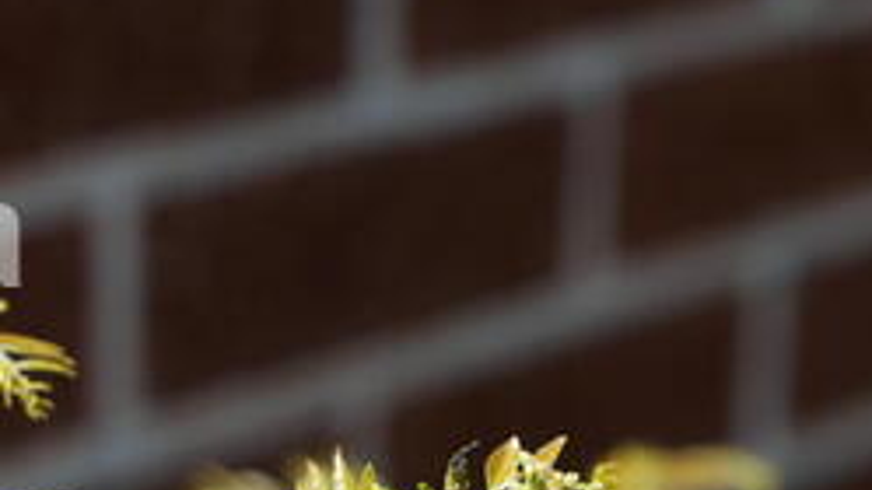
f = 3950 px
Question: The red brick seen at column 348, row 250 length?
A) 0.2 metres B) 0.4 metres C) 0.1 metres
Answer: A) 0.2 metres

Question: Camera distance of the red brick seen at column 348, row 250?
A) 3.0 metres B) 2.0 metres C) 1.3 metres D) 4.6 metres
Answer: B) 2.0 metres

